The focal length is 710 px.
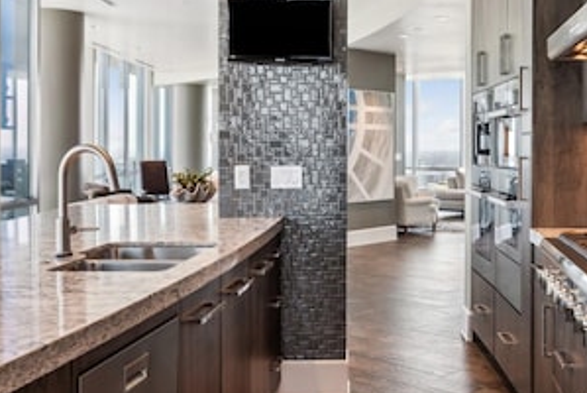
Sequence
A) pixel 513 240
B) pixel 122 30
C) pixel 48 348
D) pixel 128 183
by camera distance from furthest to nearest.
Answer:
pixel 128 183 > pixel 122 30 > pixel 513 240 > pixel 48 348

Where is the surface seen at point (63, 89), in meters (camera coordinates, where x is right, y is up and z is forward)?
(-2.81, 1.34, 9.11)

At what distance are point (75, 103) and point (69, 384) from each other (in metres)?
8.29

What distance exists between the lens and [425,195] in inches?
441

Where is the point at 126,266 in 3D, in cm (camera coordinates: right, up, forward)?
(-54, -22, 245)

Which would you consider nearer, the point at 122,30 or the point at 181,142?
the point at 122,30

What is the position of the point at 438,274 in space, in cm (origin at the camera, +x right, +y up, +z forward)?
(149, -79, 725)

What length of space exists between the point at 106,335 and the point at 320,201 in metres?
2.22

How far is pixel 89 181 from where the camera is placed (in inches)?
406

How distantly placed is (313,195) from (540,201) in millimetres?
1161

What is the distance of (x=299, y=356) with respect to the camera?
148 inches

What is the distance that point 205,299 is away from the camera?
223cm

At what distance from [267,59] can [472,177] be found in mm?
1727

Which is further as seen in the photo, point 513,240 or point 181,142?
point 181,142

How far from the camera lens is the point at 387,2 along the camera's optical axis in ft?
25.3

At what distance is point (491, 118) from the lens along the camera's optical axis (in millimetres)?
3896

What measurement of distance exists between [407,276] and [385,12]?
116 inches

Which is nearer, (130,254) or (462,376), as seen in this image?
(130,254)

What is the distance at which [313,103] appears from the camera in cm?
363

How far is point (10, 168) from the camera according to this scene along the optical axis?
302 inches

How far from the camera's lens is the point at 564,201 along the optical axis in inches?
119

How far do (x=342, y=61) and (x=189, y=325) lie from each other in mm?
1932

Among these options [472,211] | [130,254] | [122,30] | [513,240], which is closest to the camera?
[130,254]
